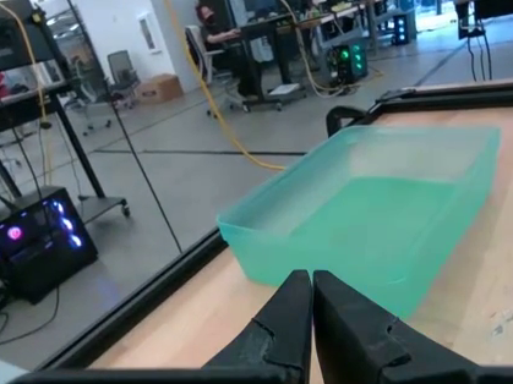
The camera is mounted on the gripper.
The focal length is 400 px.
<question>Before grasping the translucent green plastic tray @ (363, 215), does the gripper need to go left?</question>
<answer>No</answer>
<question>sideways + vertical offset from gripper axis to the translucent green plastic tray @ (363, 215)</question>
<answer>Right by 8.7 centimeters and down by 9.4 centimeters</answer>
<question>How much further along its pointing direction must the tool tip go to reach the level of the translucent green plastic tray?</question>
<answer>Around 31.0 centimeters</answer>
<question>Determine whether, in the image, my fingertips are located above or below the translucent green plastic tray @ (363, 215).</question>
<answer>Below</answer>
